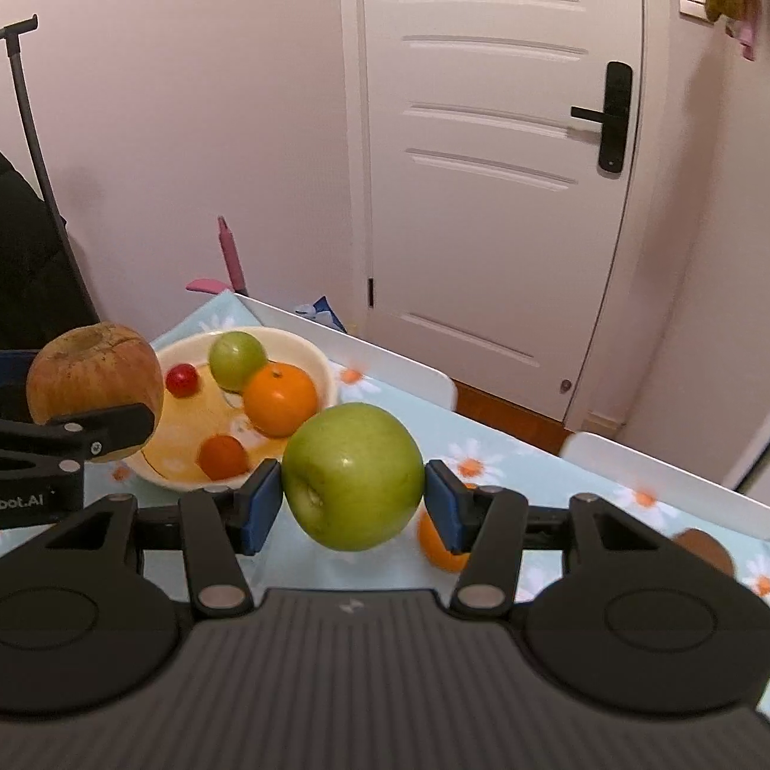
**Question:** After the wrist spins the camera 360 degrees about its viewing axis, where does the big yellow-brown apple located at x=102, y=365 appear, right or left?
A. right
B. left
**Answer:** B

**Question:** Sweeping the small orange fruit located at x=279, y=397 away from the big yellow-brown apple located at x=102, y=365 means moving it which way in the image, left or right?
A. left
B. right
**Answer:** B

